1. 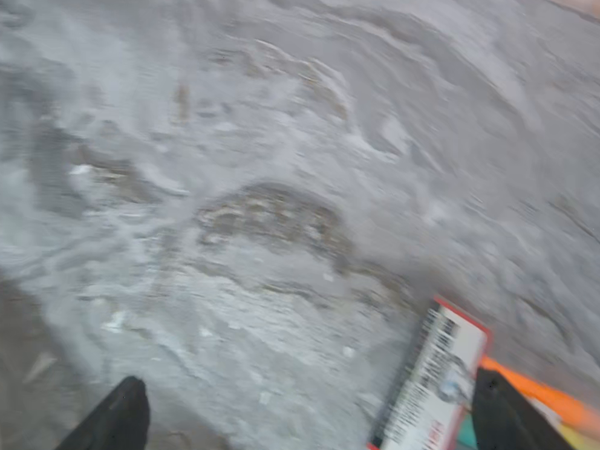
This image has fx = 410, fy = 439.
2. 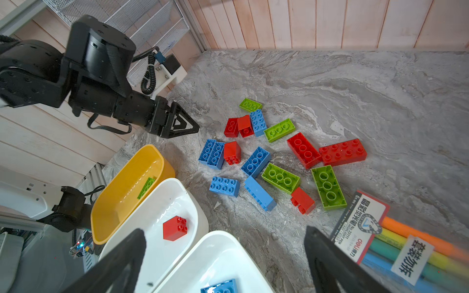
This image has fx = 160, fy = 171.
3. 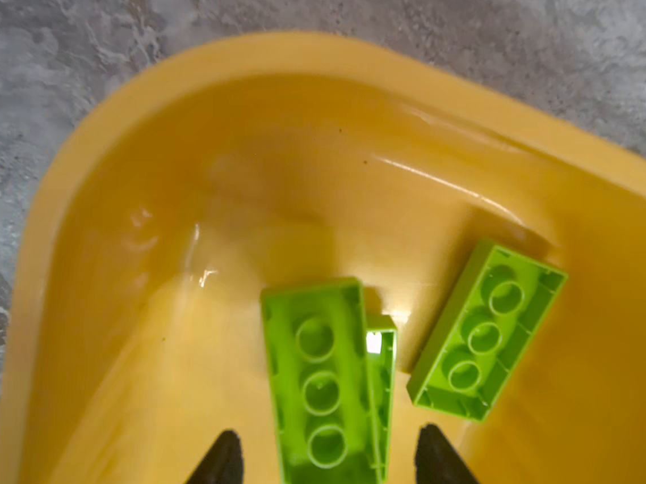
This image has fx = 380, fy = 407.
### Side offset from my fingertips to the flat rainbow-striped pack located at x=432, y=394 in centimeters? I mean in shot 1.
right by 7.7 cm

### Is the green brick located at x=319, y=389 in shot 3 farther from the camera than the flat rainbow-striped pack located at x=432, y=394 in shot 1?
no

